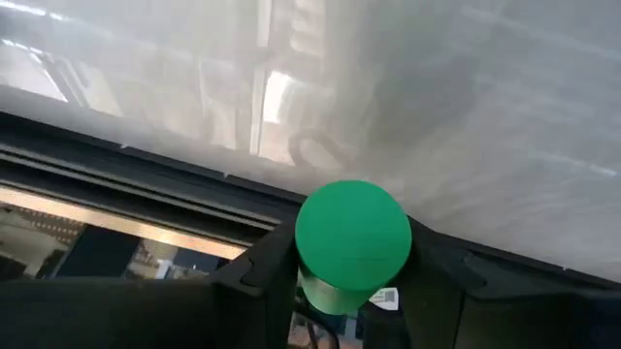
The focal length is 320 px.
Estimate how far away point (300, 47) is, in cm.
10.0
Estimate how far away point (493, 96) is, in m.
0.101
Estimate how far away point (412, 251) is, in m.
0.095
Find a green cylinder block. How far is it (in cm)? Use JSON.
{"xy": [351, 244], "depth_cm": 8.4}
